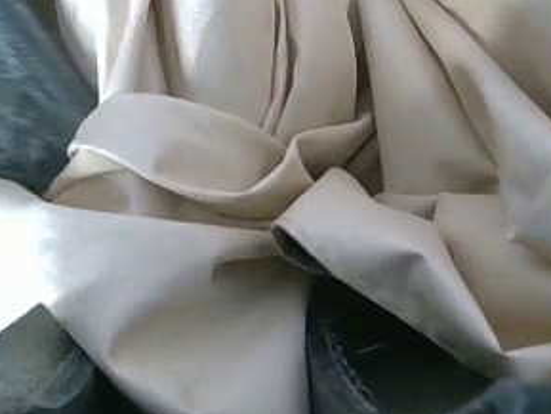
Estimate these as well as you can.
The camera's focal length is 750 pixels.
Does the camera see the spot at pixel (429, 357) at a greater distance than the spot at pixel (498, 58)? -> no
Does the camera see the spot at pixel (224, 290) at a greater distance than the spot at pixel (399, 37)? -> no
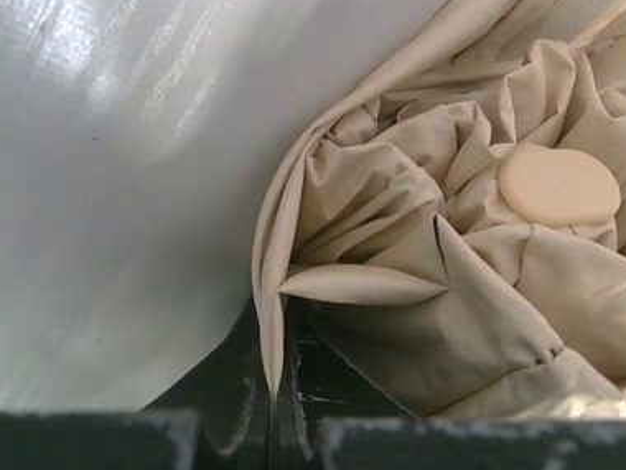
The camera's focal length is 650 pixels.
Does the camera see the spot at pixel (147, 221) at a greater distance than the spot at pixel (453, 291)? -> no
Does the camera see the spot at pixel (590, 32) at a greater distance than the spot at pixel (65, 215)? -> yes
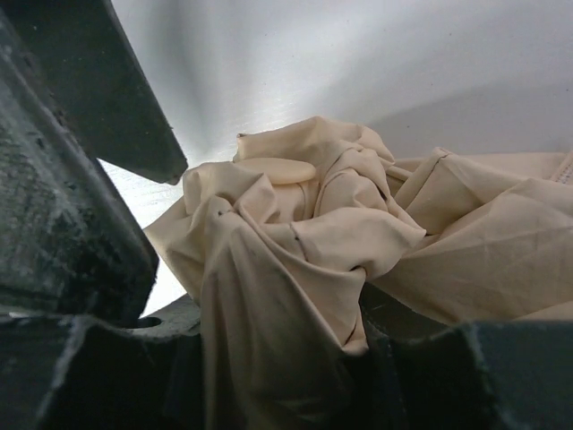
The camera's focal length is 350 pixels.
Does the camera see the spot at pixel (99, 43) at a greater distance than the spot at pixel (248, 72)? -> no
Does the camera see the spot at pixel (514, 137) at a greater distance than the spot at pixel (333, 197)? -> yes
